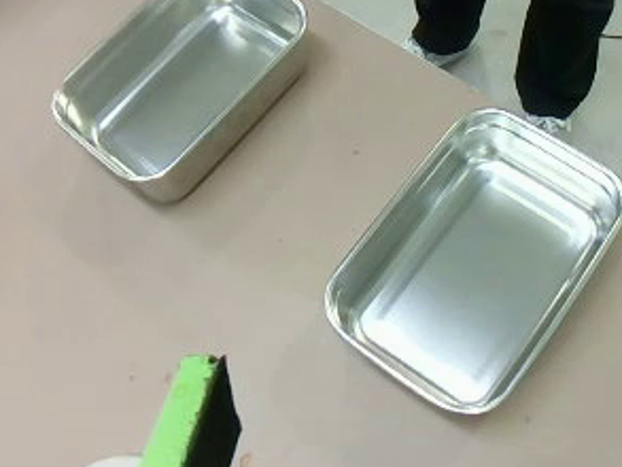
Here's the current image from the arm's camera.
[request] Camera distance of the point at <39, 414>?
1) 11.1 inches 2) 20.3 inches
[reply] 2
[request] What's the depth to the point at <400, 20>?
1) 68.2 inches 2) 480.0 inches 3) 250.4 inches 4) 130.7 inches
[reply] 1
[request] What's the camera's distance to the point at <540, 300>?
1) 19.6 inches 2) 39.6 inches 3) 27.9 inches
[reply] 1
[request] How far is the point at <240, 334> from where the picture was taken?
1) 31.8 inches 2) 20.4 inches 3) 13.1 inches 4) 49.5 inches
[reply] 2
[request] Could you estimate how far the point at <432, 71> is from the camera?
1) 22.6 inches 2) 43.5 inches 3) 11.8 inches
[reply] 1
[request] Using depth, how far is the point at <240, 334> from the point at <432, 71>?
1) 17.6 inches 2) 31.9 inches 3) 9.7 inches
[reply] 3
